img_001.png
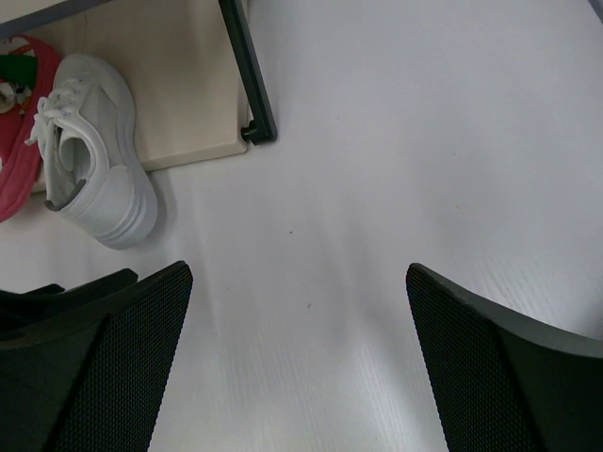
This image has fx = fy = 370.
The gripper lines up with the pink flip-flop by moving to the left.
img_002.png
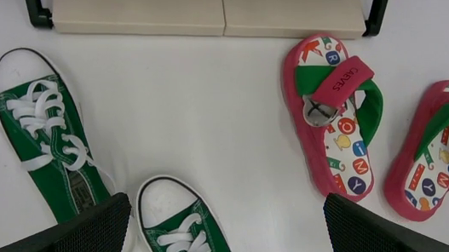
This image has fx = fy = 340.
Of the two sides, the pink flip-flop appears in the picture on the right.
